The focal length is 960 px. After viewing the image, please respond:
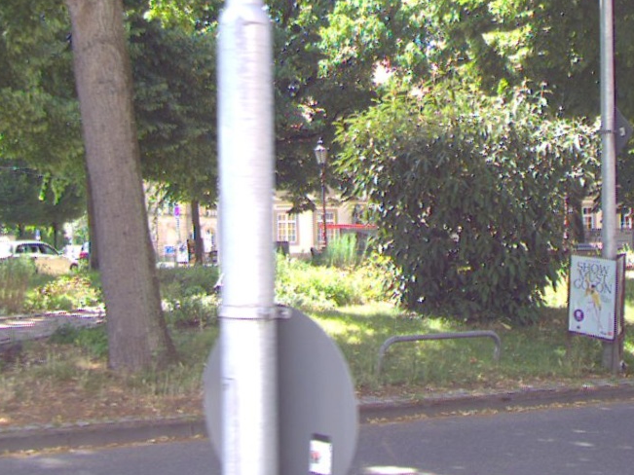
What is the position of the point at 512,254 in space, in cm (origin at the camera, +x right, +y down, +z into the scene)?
(263, 21, 1308)

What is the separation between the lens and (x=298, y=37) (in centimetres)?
3901

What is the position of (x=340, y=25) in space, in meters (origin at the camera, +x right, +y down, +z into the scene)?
(0.79, -6.96, 32.64)

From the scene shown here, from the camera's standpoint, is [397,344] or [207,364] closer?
[207,364]

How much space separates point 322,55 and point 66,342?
26.1 m

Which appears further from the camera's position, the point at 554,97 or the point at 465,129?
the point at 554,97

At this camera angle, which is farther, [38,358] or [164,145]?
[164,145]

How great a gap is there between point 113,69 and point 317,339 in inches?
147

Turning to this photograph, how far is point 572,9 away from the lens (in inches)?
580

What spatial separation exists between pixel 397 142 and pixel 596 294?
3.56 metres

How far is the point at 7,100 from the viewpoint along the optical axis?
1803 centimetres

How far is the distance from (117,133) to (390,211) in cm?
577

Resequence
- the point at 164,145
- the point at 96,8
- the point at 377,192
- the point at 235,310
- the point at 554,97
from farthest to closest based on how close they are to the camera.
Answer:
the point at 164,145 → the point at 554,97 → the point at 377,192 → the point at 96,8 → the point at 235,310

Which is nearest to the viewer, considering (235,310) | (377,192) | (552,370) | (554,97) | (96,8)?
(235,310)

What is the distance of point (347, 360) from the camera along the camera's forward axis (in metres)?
9.73

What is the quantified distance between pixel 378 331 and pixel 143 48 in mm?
17955

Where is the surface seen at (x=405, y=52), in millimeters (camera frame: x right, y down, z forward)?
(2925, -5937, 31892)

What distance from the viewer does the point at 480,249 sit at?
13.6m

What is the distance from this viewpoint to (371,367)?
9.59 metres

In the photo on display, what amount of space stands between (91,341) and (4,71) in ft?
35.4

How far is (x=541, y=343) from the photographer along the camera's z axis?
11387 millimetres

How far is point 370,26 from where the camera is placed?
3293 cm

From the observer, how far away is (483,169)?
1254 cm
